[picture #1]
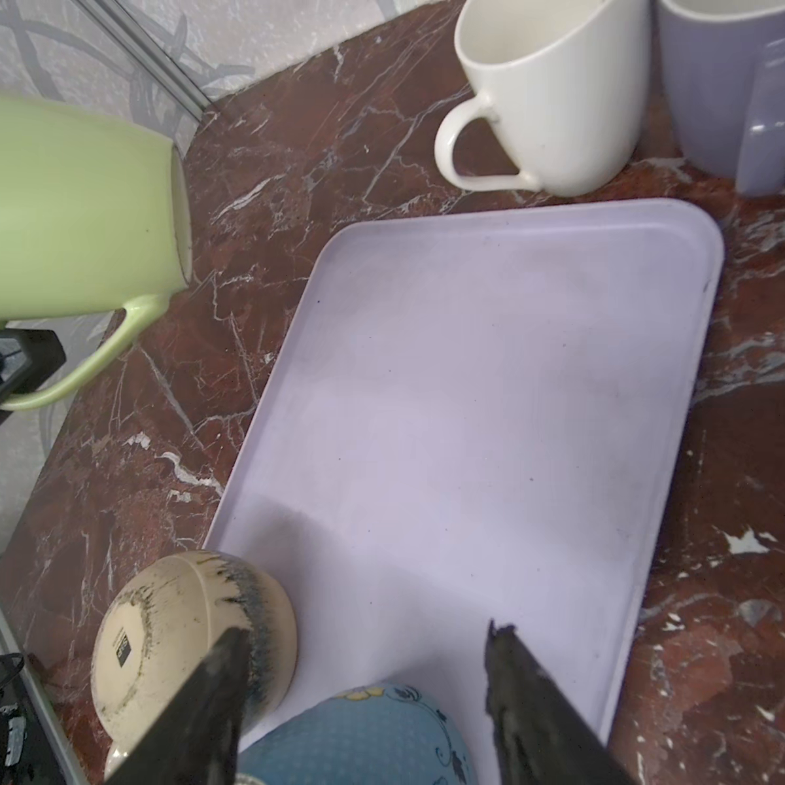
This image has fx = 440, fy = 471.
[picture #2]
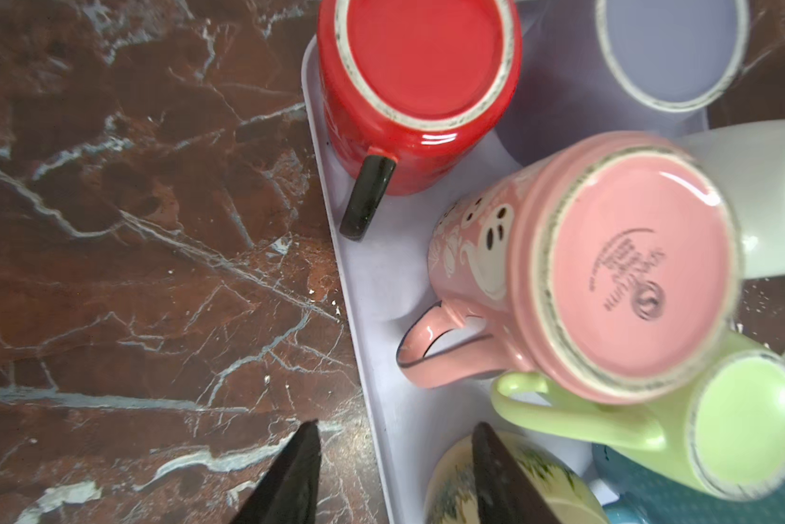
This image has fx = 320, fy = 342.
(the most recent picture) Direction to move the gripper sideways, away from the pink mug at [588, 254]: left.
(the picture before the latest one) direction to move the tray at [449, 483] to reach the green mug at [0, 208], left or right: left
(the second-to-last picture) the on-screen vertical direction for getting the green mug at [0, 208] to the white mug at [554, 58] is up
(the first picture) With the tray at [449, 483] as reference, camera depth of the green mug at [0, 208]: closer.
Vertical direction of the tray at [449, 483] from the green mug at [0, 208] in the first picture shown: down
